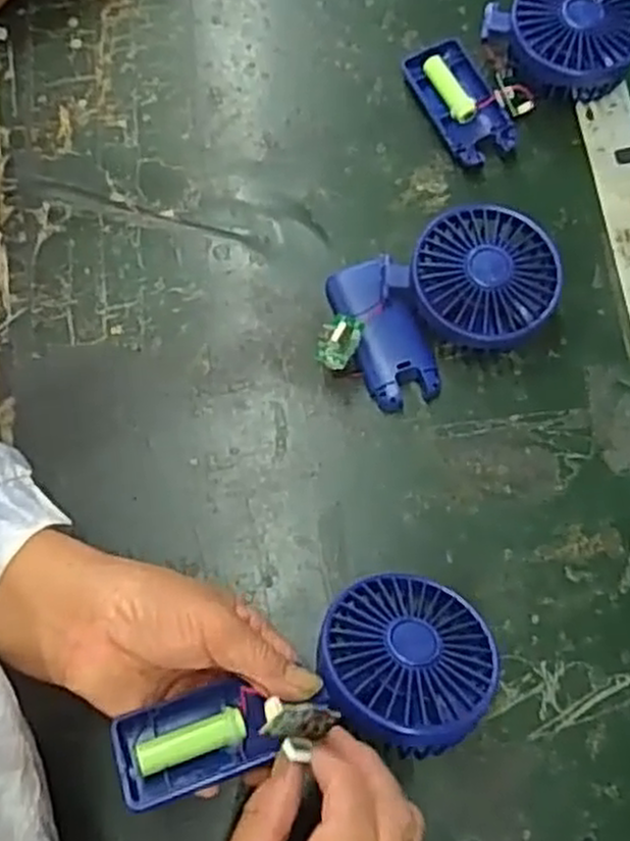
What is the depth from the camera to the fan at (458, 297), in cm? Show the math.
Edge pixels: (354, 356), (555, 243)
Actual size across the line of sight ≈ 13.9 cm
Apparent size = √((555 − 354)² + (356 − 243)²) = 231 px
Focal length ≈ 790 px
Distance = focal length × actual size / apparent size = 790 × 13.9 / 231 = 47.5 cm
